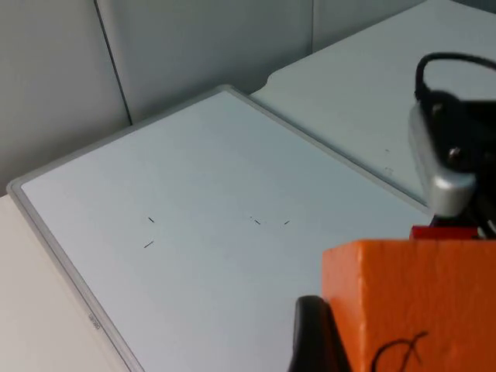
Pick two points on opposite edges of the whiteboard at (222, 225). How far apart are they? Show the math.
Actual span ≈ 38.0 cm
Edges: (94, 313), (331, 152)
Span in the image = √((331 - 94)² + (313 - 152)²) = 287 px
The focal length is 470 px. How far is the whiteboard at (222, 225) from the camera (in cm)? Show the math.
Depth = focal length · actual span / span in the image = 470 · 38.0 / 287 = 62.2 cm
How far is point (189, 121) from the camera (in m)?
0.770
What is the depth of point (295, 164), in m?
0.670
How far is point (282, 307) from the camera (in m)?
0.500
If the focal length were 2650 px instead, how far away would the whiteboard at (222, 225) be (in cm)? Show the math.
Depth = focal length · actual span / span in the image = 2650 · 38.0 / 287 = 350.9 cm
